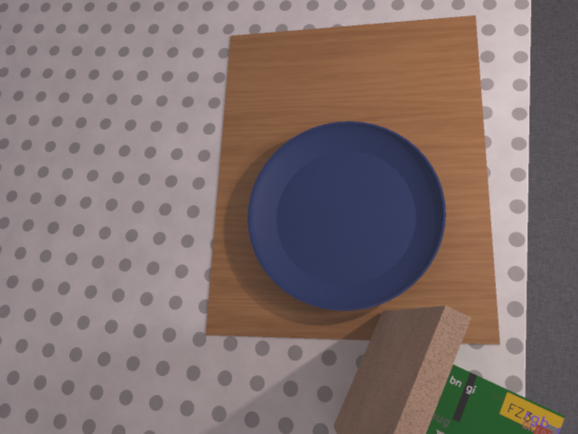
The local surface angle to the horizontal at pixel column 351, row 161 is 0°.
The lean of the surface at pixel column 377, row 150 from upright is 66°.
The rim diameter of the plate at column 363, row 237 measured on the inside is 24 centimeters.
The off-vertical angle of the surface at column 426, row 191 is 61°.
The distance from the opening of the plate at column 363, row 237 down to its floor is 2 centimeters.
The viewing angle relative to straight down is 19°.
